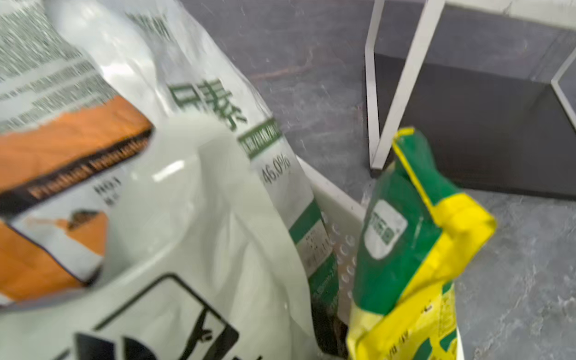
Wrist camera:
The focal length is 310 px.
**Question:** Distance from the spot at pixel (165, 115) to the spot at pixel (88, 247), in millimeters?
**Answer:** 46 millimeters.

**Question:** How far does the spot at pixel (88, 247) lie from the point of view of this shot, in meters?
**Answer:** 0.112 meters.

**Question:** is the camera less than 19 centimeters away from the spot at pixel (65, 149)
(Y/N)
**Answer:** Y.

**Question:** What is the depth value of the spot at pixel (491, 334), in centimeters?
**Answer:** 21.9 centimeters.

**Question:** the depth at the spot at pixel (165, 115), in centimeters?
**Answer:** 11.4 centimeters.

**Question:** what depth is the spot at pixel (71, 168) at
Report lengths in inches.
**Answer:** 4.5 inches.

